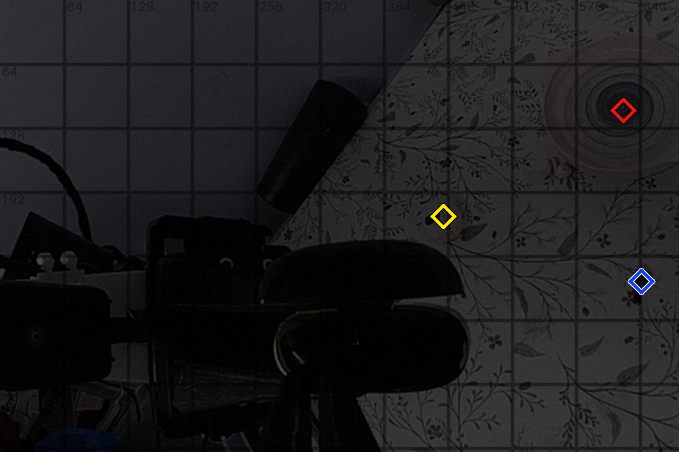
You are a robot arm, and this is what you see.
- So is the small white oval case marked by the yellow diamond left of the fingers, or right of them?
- Right
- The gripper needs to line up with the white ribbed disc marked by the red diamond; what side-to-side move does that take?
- Right by 33 cm
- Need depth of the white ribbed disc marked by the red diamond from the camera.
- About 35 cm
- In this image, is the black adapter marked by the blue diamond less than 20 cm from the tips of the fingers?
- No
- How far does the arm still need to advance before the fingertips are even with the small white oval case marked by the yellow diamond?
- About 31 cm
